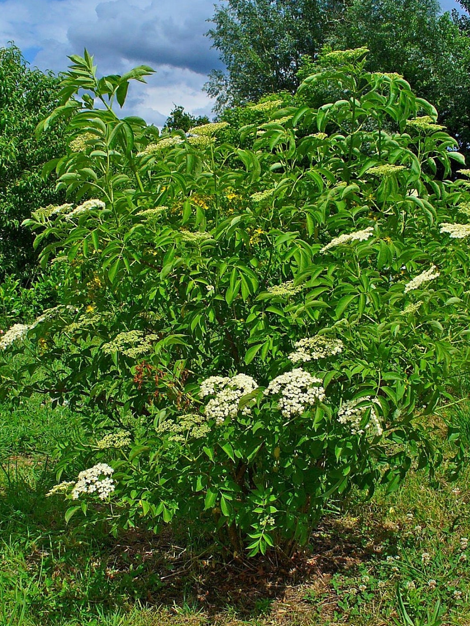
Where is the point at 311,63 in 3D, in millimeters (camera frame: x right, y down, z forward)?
(2457, -8020, 18883)

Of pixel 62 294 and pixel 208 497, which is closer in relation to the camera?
pixel 208 497

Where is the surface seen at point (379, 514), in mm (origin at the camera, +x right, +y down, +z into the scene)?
(721, 1006, 2975)

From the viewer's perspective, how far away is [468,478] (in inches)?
124

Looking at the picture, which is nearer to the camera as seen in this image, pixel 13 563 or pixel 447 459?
pixel 13 563

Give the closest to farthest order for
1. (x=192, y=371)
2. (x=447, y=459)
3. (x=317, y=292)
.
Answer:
(x=317, y=292) < (x=192, y=371) < (x=447, y=459)

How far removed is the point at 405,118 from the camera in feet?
7.29

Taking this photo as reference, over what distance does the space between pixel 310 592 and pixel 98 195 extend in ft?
5.93

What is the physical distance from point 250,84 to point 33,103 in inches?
742

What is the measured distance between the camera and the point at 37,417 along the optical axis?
423cm

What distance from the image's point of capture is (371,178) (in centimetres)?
248

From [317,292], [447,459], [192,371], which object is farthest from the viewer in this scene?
[447,459]

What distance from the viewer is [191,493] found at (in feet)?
7.07

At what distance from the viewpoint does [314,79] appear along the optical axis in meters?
2.22

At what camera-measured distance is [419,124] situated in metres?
2.22

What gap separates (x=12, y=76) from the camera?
820 cm

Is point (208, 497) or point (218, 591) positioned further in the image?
point (218, 591)

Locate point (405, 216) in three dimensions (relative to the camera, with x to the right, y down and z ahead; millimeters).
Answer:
(653, -370, 2252)

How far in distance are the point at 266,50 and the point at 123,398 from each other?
1003 inches

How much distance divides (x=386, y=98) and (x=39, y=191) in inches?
258

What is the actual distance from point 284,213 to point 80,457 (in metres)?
1.23

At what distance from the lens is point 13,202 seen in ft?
25.2

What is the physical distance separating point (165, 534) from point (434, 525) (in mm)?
1298
